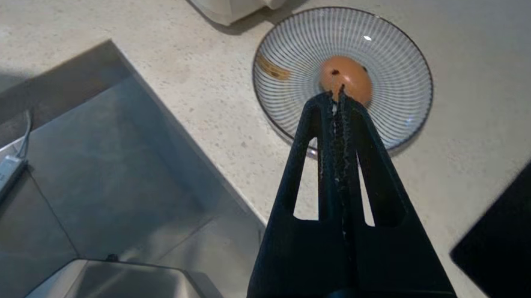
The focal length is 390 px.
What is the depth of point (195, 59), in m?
0.42
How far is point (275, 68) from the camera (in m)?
0.41
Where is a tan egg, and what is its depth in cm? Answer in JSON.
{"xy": [343, 71], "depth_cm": 36.9}
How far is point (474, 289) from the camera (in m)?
0.32
